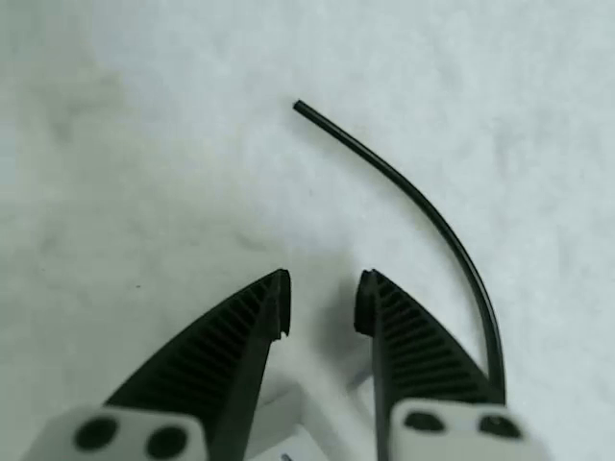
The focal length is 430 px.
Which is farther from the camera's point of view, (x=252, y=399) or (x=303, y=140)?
(x=303, y=140)

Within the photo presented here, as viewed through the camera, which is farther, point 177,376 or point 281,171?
point 281,171

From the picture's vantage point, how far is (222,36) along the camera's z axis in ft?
0.43

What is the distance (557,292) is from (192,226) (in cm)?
11.6

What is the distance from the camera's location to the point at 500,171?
132 millimetres

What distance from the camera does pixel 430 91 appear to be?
0.13 meters

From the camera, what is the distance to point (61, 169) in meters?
0.14

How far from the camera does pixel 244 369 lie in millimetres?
93

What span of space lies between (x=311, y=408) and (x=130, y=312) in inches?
2.62

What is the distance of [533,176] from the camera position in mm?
131

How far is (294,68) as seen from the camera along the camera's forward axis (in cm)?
13.2

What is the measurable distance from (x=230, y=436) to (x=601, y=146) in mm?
129

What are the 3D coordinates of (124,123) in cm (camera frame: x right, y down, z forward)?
(-6.0, -3.3, 13.5)

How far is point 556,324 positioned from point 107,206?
0.15 m

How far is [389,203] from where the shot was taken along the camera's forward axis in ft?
0.44

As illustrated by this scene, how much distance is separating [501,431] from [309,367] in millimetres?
77

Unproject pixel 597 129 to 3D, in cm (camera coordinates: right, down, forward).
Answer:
(8.4, -3.0, 12.9)

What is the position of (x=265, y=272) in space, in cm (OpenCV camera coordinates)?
(-1.6, 1.3, 13.8)

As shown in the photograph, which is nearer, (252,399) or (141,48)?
(252,399)

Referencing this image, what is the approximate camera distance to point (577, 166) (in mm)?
131

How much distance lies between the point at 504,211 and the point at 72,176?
135mm
